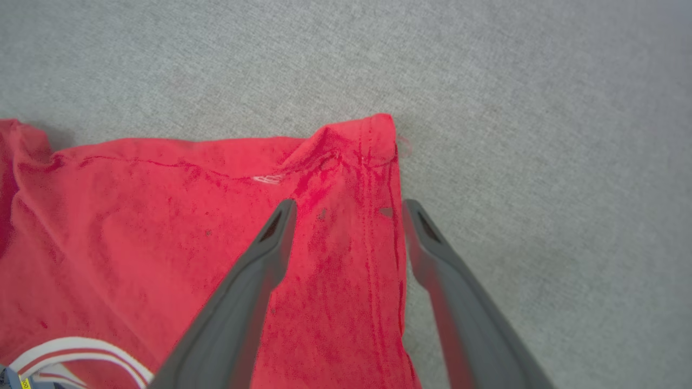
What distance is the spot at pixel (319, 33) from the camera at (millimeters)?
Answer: 169 millimeters
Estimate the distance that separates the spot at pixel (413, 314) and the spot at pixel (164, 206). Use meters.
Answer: 0.170 meters
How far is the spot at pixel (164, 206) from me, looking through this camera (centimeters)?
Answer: 16.2 centimeters
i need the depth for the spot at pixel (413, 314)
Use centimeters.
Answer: 16.9 centimeters
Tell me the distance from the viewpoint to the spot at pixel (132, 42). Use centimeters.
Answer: 16.9 centimeters
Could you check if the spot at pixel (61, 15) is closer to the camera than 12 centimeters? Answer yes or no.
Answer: no
